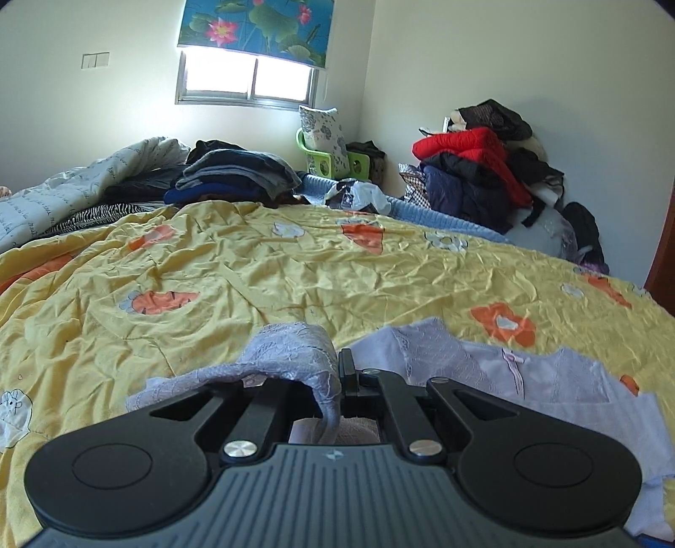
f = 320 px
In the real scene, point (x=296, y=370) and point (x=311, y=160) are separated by 217.7 cm, point to point.
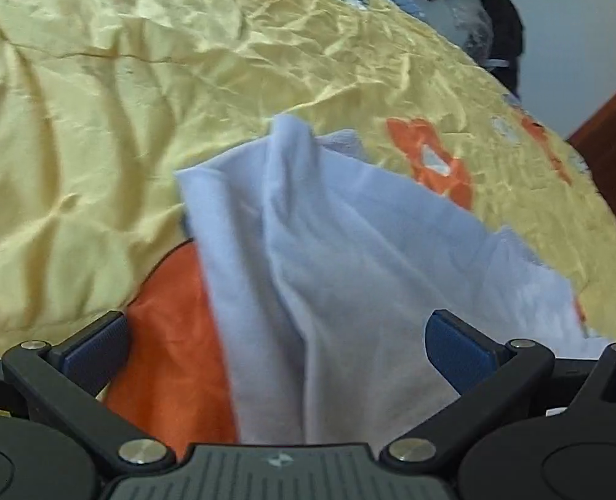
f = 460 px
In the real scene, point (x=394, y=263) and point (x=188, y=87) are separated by 14.3 cm, point to point.
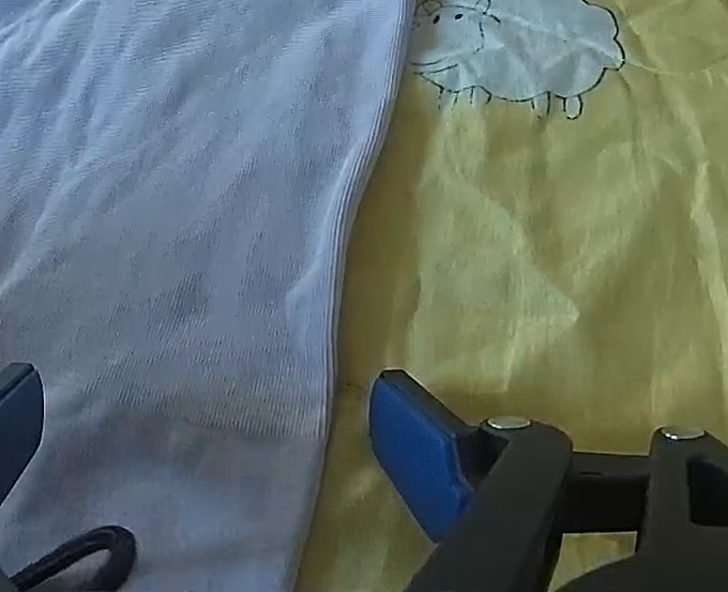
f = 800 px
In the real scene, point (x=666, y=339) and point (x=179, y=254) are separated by 12.2 cm, point to point.
